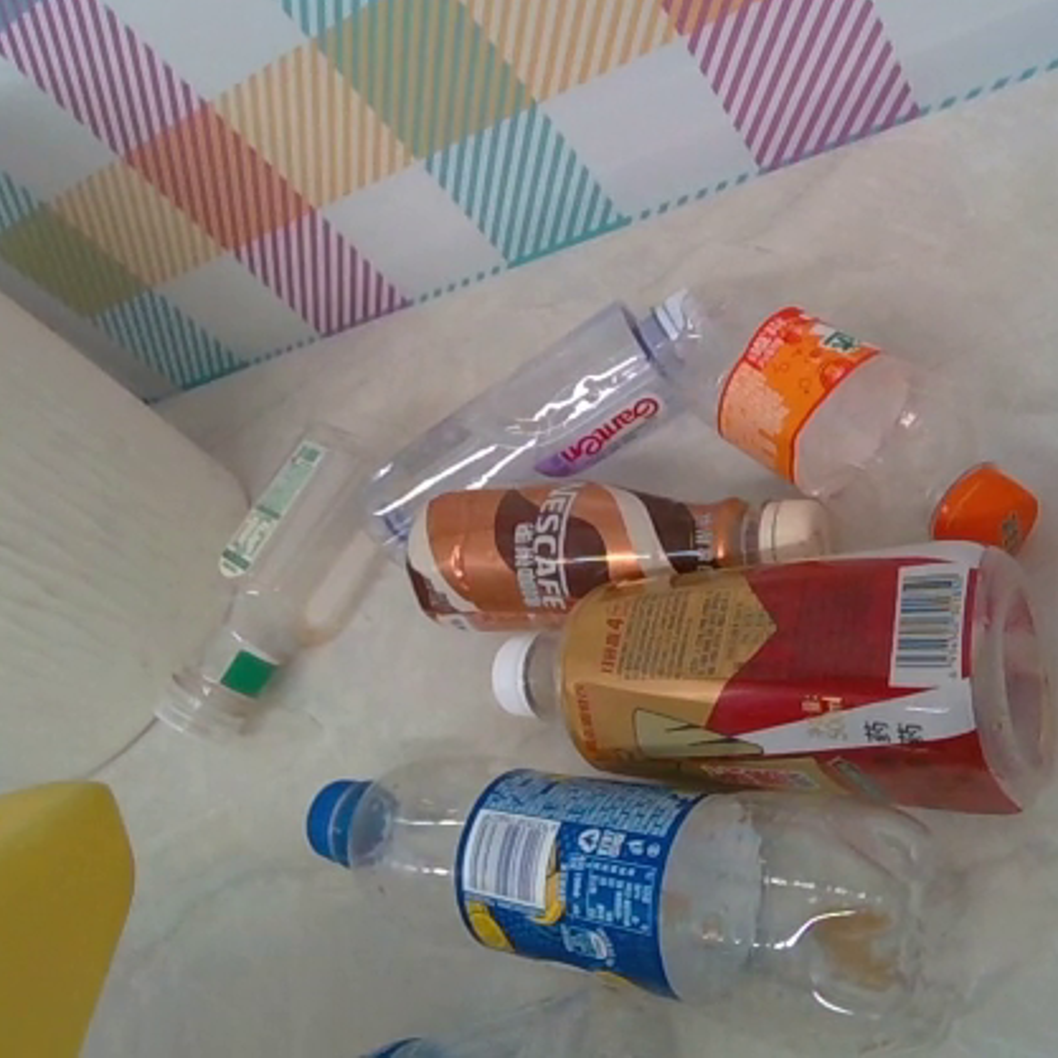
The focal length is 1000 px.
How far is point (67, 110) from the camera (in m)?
0.585
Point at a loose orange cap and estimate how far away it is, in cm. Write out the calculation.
Location: (985, 508)
Endpoints: (940, 497), (1039, 517)
Apparent span = √((1039 − 940)² + (517 − 497)²) = 101 px
True span ≈ 3.2 cm
Distance from the camera = focal length × true span ÷ apparent span = 1000 × 3.2 ÷ 101 = 31.7 cm
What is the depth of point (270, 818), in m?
0.456
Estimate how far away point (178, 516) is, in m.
0.551
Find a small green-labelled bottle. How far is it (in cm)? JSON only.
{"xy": [275, 577], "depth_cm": 47.5}
